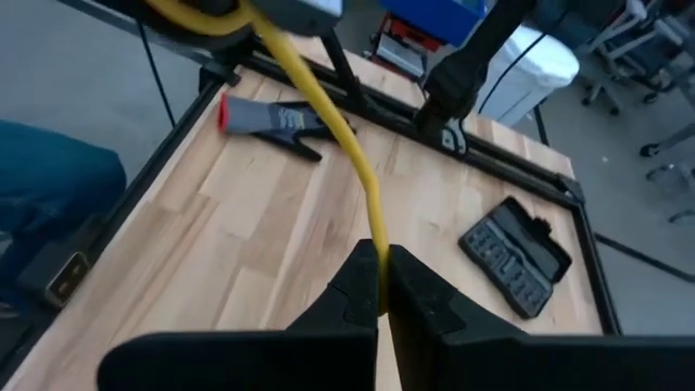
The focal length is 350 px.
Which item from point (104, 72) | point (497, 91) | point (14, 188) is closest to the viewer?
point (14, 188)

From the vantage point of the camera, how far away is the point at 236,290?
402 mm

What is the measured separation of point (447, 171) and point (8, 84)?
155.5cm

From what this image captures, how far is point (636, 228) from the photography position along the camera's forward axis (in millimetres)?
2287

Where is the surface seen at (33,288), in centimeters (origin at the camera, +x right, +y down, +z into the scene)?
(-26.6, 7.6, 29.2)

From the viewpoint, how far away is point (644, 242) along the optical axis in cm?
222.4

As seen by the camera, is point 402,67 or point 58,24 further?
point 402,67

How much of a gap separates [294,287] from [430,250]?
0.221m

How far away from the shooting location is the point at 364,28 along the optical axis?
2372mm

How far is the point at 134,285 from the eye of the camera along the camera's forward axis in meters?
0.367

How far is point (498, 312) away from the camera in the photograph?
1.714 ft

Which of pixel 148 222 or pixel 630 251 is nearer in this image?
pixel 148 222

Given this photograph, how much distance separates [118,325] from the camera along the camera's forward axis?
34.3 centimetres

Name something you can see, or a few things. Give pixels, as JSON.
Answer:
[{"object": "short yellow stretch", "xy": [327, 109]}]

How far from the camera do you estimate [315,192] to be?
517 mm

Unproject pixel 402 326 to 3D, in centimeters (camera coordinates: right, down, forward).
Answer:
(1.2, 3.0, 8.3)

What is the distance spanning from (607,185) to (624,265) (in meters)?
0.683

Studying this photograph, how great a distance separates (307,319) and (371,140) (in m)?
0.578
